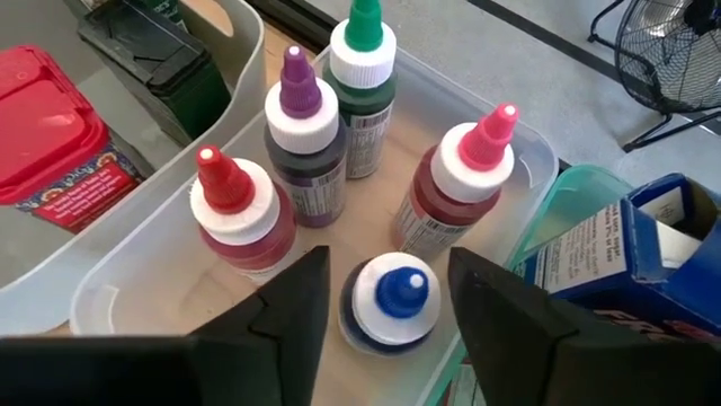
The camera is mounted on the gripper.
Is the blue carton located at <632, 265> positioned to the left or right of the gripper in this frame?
Pretty sure it's right.
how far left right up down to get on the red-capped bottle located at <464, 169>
2.6 cm right and 2.1 cm up should do it.
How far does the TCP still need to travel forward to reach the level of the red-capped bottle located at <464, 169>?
The red-capped bottle located at <464, 169>: 2.7 cm.
